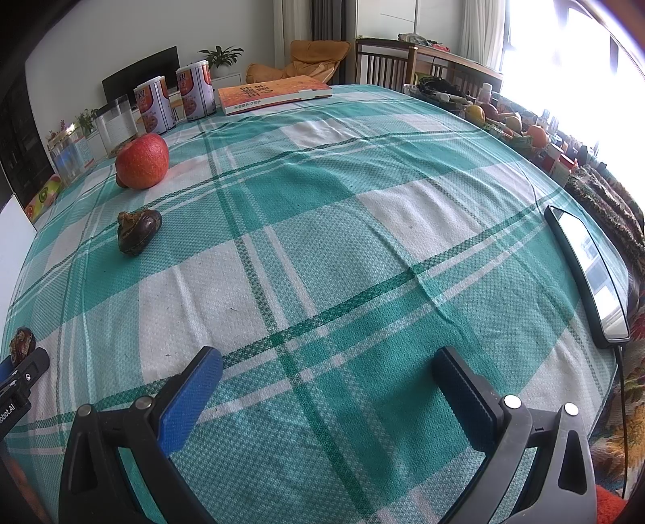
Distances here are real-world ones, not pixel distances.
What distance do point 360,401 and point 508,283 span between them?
0.403 feet

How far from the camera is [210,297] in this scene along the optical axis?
0.13 meters

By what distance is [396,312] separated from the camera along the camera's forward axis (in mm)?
125

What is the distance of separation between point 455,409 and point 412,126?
0.35m

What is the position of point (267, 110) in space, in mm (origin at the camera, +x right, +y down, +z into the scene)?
(-101, -284, 343)

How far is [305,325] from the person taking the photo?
0.12 metres

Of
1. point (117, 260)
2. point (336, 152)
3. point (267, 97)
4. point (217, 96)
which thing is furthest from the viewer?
point (217, 96)

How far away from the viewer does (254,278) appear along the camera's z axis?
139 mm

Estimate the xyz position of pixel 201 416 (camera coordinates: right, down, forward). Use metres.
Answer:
(-0.058, 0.064, 0.091)

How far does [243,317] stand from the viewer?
12.4cm

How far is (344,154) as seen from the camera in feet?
0.75

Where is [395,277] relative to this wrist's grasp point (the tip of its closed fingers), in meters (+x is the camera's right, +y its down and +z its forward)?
(0.038, -0.037, 0.009)

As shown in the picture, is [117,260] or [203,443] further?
[117,260]

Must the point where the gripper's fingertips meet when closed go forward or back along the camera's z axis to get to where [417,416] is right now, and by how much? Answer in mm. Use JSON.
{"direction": "back", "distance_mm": 37}

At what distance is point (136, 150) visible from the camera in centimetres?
17.3

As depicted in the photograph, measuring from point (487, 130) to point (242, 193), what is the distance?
0.63 metres

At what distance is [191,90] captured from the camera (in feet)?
1.00

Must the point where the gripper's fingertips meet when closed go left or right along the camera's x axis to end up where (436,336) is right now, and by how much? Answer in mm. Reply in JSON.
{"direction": "right", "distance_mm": 55}

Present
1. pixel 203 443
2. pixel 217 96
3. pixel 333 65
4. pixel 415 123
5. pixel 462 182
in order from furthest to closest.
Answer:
pixel 333 65
pixel 217 96
pixel 415 123
pixel 462 182
pixel 203 443

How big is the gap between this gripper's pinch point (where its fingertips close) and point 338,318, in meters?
0.02

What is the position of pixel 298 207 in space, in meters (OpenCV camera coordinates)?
(-0.020, -0.051, 0.176)

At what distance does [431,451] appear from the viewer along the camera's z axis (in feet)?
0.27

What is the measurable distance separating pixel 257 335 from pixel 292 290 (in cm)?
3.1

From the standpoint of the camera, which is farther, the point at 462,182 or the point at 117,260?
the point at 462,182

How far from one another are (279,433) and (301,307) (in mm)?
64

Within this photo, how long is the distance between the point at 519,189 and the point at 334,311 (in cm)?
26.2

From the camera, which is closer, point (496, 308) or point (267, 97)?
point (496, 308)
